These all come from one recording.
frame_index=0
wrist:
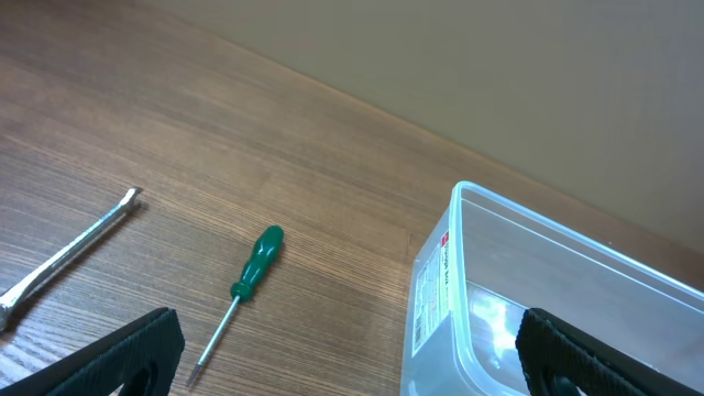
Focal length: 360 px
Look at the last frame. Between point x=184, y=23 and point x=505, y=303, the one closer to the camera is point x=505, y=303.
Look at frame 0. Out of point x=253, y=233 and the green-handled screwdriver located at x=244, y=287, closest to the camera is the green-handled screwdriver located at x=244, y=287.
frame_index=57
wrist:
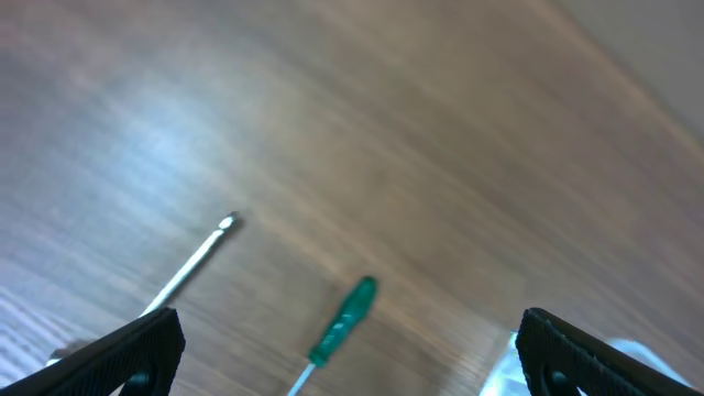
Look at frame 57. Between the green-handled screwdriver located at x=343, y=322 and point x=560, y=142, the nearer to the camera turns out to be the green-handled screwdriver located at x=343, y=322.
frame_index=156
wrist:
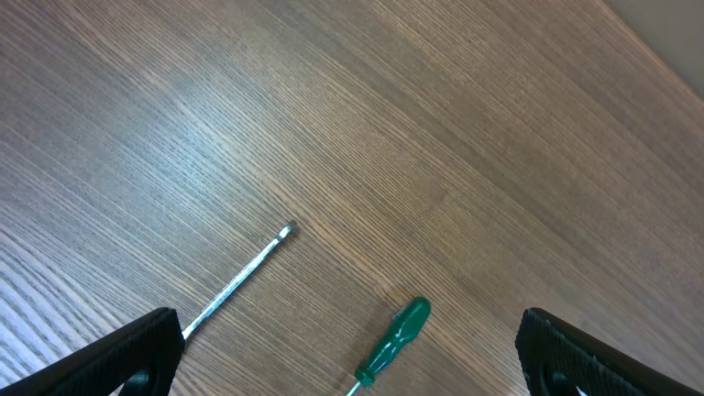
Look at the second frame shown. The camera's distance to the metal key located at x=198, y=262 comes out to 24.9 centimeters.
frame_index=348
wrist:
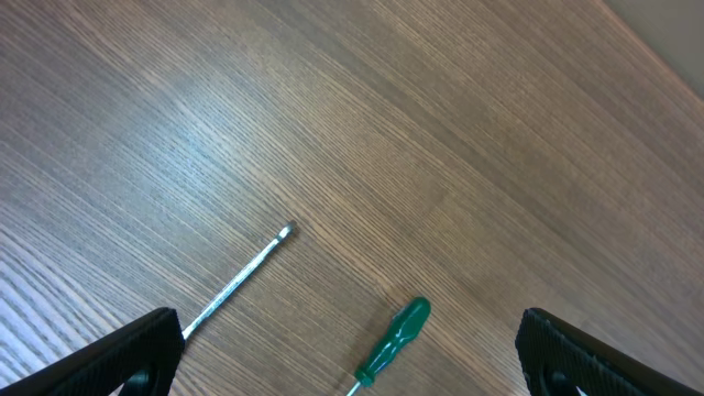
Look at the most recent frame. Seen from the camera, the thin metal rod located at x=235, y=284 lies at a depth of 24.6 centimeters.
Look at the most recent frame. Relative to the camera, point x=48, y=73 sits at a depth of 24.3 centimeters.
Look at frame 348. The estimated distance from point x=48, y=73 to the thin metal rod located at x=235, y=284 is 19.4 centimeters.
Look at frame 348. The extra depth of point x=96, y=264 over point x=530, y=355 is 14.0 centimeters.
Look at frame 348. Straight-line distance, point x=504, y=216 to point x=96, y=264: 30.6 centimeters.
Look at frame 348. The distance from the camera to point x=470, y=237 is 29.4 centimeters.
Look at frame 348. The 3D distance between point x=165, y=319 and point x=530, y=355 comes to 9.2 centimeters.
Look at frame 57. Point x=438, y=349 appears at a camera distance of 28.8 centimeters.
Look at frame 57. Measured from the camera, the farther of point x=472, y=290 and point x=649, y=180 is point x=649, y=180.
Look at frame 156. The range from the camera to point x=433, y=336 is 27.2 centimeters.
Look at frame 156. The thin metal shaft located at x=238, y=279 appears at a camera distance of 24.7 centimeters.
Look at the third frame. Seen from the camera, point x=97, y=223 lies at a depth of 23.4 centimeters.
